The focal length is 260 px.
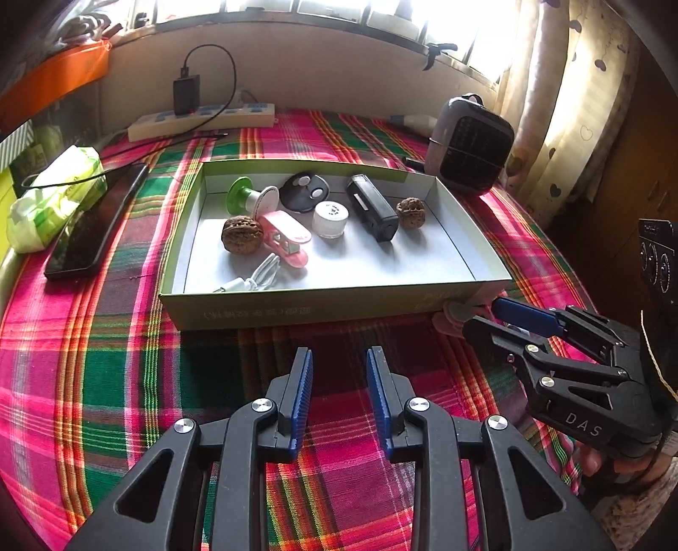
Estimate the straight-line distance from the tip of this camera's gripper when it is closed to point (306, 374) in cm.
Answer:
3.4

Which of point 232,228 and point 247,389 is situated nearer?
point 247,389

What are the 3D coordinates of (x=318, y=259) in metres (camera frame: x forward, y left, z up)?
(0.189, 0.014, 0.021)

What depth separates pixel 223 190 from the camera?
0.697 feet

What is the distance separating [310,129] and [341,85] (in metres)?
0.173

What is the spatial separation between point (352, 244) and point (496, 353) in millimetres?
134

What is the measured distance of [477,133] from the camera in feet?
0.833

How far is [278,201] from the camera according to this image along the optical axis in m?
0.199

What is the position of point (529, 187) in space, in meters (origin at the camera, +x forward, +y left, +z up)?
(0.682, -0.668, 0.355)

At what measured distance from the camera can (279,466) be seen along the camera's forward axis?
0.342 ft

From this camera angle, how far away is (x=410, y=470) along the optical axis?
0.371 feet

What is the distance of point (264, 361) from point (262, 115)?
365 mm

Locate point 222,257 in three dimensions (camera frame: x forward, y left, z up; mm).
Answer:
(170, 81, 21)

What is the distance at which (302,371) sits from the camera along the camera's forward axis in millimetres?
99

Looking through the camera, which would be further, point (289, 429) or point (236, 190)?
point (236, 190)

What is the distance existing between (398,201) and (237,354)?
21.9cm

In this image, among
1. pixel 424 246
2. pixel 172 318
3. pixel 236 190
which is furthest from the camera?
pixel 424 246

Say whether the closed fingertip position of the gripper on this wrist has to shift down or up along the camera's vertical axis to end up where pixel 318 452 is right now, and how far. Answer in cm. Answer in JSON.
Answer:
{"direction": "down", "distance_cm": 4.8}

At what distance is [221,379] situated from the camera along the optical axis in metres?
0.125

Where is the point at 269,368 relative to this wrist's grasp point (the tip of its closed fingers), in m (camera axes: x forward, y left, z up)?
(0.005, 0.037, -0.009)

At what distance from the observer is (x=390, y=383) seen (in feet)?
0.298

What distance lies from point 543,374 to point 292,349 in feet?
0.445

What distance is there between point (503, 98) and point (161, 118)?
0.679m

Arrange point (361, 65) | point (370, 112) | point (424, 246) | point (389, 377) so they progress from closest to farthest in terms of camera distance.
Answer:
point (389, 377) → point (424, 246) → point (361, 65) → point (370, 112)

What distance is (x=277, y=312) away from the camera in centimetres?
13.6

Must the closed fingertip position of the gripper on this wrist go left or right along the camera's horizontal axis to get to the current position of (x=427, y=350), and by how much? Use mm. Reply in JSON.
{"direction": "right", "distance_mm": 60}
